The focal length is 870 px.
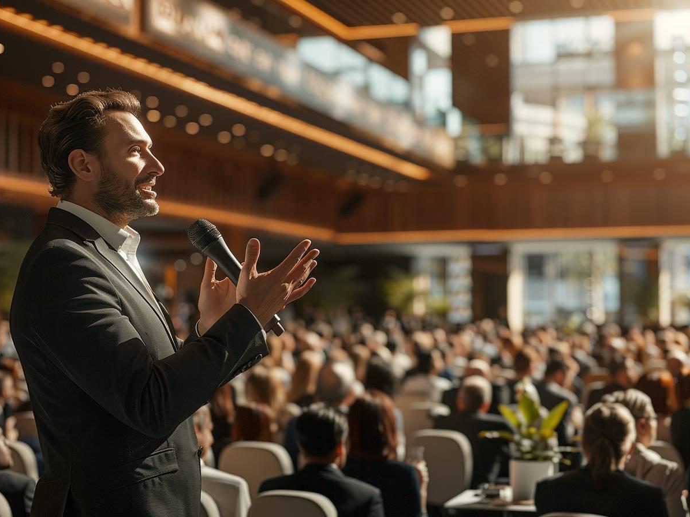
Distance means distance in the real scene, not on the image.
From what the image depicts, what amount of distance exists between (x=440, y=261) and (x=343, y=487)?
29.0 m

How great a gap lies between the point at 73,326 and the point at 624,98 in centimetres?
2667

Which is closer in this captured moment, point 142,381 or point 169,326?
point 142,381

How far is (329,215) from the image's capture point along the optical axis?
85.2 feet

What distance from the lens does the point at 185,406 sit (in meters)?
1.51

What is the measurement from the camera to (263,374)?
6651mm

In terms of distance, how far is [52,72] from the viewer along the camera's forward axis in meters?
11.7

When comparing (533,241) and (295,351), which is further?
(533,241)

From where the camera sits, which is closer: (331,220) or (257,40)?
(257,40)

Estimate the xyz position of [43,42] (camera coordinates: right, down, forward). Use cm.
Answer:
(-350, -250, 1001)

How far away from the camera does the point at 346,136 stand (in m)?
16.7

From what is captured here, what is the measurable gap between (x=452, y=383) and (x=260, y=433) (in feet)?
16.3

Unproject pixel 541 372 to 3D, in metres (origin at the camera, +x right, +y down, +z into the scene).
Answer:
(2.38, 1.38, 10.55)

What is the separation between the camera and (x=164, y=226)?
19.9 meters

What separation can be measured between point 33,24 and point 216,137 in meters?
8.54

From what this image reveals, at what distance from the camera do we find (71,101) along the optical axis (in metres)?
1.75

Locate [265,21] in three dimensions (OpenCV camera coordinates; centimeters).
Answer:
(-197, -590, 2158)

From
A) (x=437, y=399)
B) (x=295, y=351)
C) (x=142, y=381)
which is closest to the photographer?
(x=142, y=381)

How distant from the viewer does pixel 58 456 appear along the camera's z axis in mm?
1596

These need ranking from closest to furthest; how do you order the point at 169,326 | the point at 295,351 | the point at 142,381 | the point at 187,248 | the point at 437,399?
the point at 142,381 → the point at 169,326 → the point at 437,399 → the point at 295,351 → the point at 187,248

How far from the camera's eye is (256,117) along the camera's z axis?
14.7 metres

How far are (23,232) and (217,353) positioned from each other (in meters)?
15.7

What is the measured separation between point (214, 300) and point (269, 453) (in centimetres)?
312
